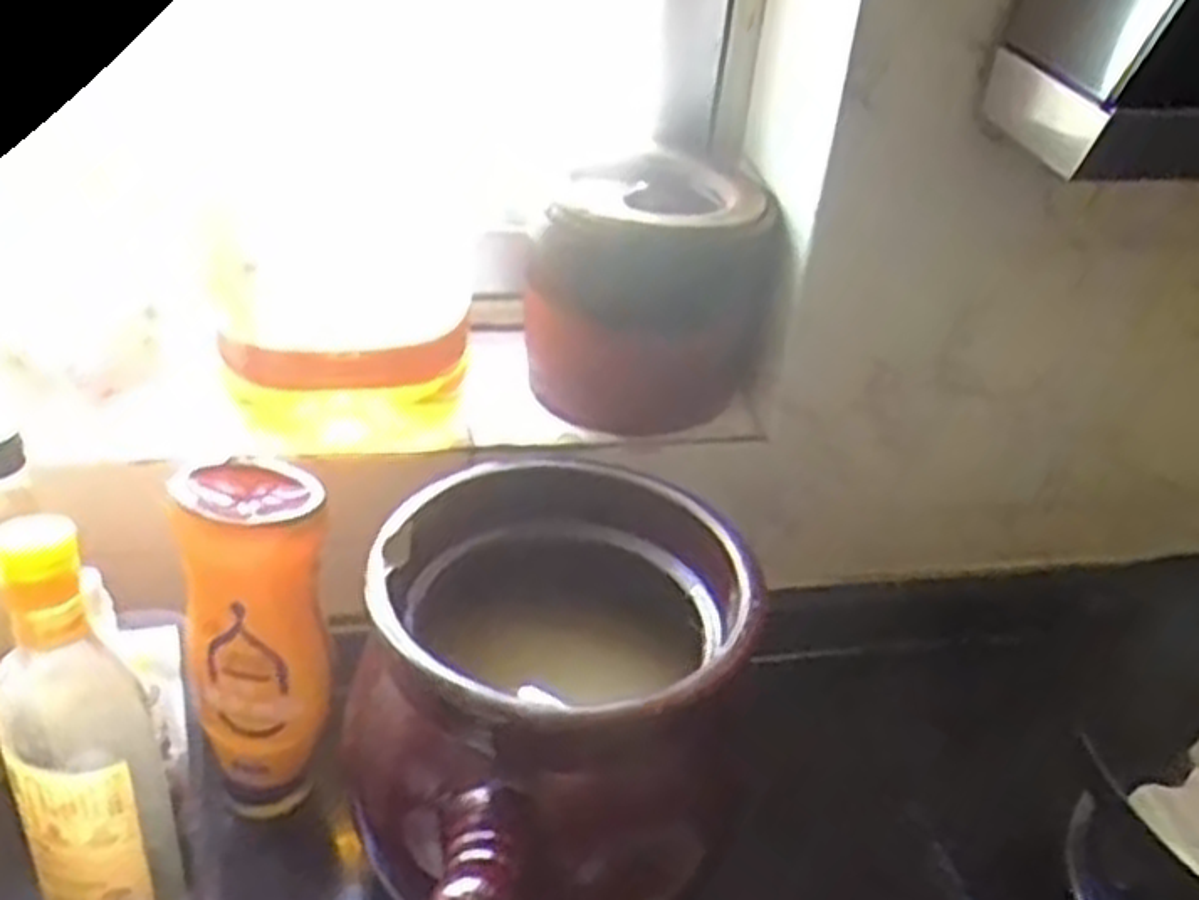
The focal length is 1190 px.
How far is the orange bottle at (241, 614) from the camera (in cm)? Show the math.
Endpoints: (246, 457), (259, 818)
Actual size ≈ 19.7 cm
Size in pixels = √((259 - 246)² + (818 - 457)²) = 361 px
Depth = focal length · actual size / size in pixels = 1190 · 19.7 / 361 = 64.9 cm
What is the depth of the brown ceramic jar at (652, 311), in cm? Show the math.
Endpoints: (648, 150), (648, 437)
Actual size ≈ 18.8 cm
Size in pixels = 437 - 150 = 287 px
Depth = focal length · actual size / size in pixels = 1190 · 18.8 / 287 = 78.0 cm
